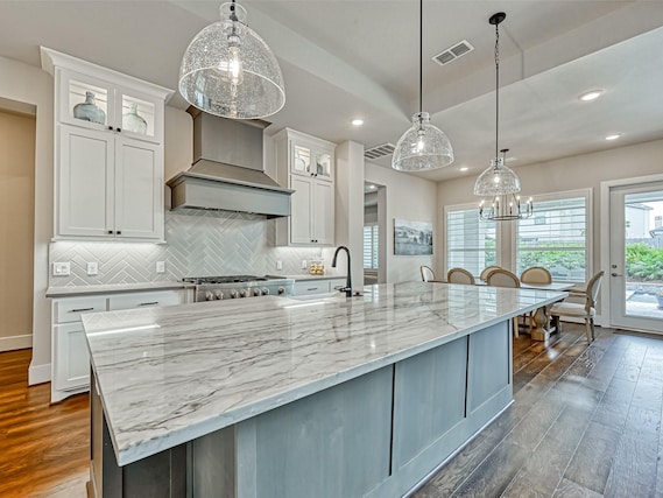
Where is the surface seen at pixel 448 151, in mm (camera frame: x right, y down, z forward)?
(859, -728, 2465)

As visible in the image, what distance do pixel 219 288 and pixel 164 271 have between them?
2.64ft

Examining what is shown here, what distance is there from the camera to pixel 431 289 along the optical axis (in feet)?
9.26

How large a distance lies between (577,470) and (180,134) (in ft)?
14.5

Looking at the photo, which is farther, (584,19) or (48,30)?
(584,19)

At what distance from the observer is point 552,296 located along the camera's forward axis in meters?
2.35

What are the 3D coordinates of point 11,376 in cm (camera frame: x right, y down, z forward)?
(-311, 123, 301)

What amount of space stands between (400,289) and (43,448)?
103 inches

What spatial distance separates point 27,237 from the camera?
3.94 m

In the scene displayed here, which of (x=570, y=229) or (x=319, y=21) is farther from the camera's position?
(x=570, y=229)

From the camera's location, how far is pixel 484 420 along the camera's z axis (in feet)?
7.26

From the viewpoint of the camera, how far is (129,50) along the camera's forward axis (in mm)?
2627

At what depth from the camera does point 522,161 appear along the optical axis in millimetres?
6044

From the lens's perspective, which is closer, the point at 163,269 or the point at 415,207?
the point at 163,269

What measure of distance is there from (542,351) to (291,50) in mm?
4275

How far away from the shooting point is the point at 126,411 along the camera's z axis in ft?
2.08

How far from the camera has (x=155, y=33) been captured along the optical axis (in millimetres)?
2429

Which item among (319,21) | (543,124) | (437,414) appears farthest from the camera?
(543,124)

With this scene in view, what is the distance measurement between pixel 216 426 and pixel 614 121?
5.63m

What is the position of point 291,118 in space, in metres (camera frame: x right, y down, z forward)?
(-0.50, -1.60, 3.97)

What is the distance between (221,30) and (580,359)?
451 cm

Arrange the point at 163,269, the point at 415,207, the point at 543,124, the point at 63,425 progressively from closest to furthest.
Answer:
the point at 63,425, the point at 163,269, the point at 543,124, the point at 415,207

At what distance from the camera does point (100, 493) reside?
1.14 meters
